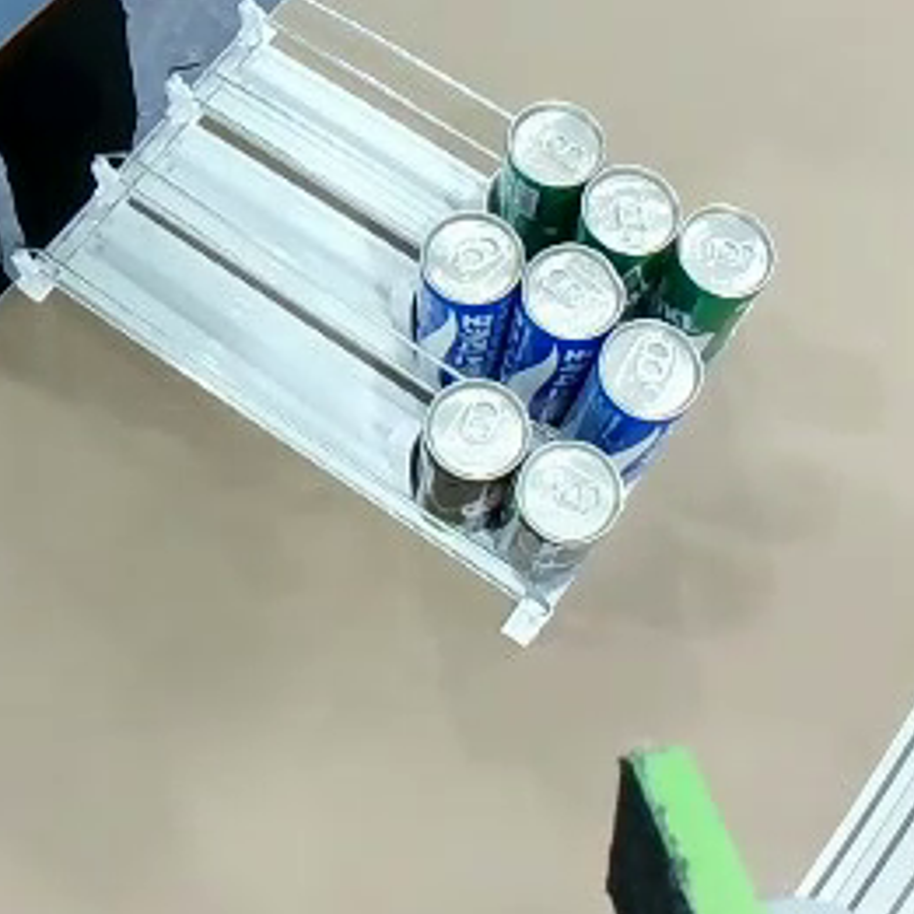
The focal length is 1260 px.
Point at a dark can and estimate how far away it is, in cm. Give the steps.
Pixel: (474, 442)
Edges: (422, 436), (515, 468)
Size in the image = √((515 − 422)² + (468 − 436)²) = 98 px
True size ≈ 4.7 cm
Depth = focal length × true size ÷ size in the image = 1260 × 4.7 ÷ 98 = 60.4 cm
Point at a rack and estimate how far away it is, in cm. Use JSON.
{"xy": [250, 243], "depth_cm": 77.4}
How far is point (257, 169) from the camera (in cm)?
79.1
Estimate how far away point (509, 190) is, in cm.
65.9
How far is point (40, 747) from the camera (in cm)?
68.3
